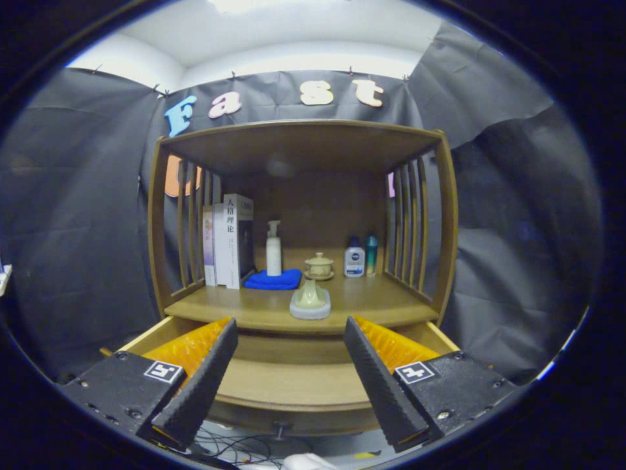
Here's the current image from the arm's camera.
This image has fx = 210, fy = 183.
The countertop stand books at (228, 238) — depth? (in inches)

19.4 inches.

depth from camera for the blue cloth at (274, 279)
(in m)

0.540 meters.

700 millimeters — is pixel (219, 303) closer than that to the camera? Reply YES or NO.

YES.

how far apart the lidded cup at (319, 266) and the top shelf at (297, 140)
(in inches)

14.9 inches.

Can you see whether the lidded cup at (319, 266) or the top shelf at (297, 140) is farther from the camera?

The lidded cup.

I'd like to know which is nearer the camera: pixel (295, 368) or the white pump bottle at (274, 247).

Pixel (295, 368).

